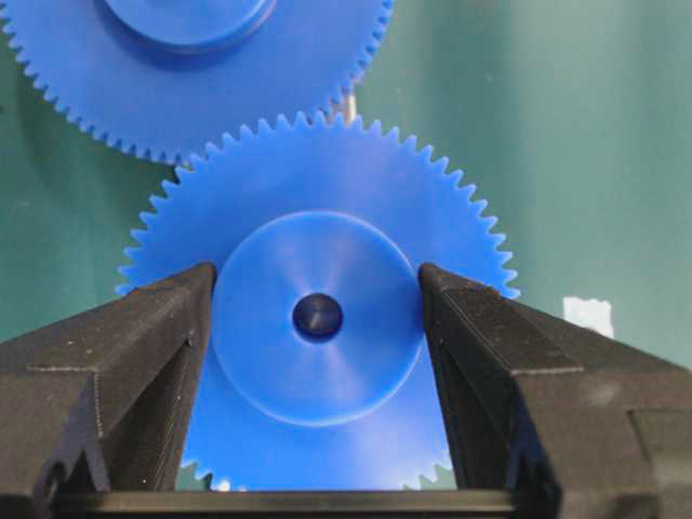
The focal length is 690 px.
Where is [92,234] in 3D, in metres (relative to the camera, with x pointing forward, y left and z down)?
(0.262, 0.092, -0.008)

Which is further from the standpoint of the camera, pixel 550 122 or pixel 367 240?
pixel 550 122

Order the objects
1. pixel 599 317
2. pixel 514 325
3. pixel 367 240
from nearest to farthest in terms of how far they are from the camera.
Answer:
pixel 514 325 → pixel 367 240 → pixel 599 317

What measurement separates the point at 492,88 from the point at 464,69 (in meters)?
0.01

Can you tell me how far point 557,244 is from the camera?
233mm

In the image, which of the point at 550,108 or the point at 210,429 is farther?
the point at 550,108

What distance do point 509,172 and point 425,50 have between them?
0.05 m

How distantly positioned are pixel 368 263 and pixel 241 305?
3.0 cm

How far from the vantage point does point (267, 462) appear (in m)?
0.16

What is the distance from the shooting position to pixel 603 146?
23.1cm

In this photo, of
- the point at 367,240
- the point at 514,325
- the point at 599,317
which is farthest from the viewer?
the point at 599,317

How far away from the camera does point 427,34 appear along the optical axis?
237mm

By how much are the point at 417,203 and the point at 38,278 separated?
0.549ft

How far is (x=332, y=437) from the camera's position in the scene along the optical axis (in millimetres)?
163

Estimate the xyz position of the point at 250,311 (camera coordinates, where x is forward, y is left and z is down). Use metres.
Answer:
(0.157, 0.019, 0.013)

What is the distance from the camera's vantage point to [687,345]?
228mm

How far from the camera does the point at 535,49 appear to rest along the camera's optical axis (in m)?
0.23

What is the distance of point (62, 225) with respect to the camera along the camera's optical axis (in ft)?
0.87

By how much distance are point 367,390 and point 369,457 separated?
0.02 meters

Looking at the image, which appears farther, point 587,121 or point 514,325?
point 587,121

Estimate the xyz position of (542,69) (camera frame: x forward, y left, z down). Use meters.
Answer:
(0.234, -0.071, -0.063)

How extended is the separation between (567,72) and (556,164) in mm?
32

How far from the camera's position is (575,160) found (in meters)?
0.23
